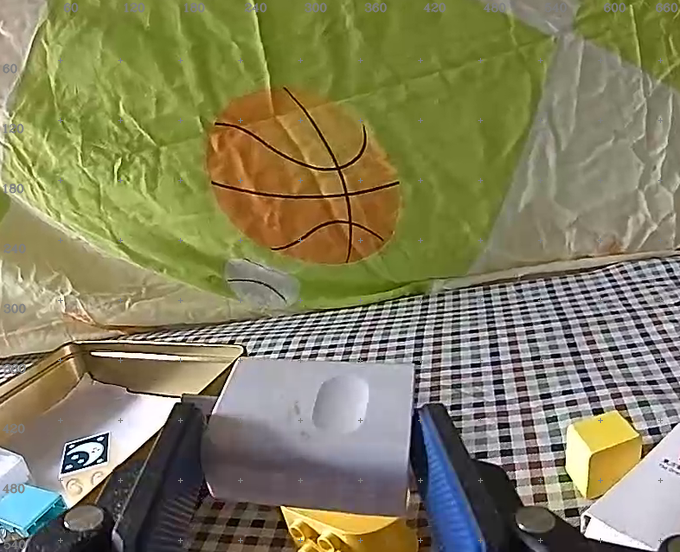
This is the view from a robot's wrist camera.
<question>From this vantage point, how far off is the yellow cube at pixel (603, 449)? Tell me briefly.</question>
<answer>That's 20.1cm.</answer>
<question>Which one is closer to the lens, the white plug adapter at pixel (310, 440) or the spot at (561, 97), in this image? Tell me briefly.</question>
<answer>The white plug adapter at pixel (310, 440) is the nearer one.</answer>
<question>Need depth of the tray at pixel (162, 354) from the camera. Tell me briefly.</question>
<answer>Somewhere near 37.2cm.</answer>
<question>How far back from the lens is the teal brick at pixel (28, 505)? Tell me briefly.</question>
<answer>About 22.0cm from the camera.</answer>
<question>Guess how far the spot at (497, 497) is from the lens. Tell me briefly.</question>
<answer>Somewhere near 8.2cm.</answer>
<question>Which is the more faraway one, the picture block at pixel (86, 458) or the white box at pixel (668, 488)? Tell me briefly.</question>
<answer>My answer is the picture block.</answer>
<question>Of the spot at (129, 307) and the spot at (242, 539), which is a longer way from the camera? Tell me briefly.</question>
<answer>It would be the spot at (129, 307).</answer>
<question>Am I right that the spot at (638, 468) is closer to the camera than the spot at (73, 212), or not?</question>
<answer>yes</answer>
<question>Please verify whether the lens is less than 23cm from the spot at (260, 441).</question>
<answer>yes</answer>
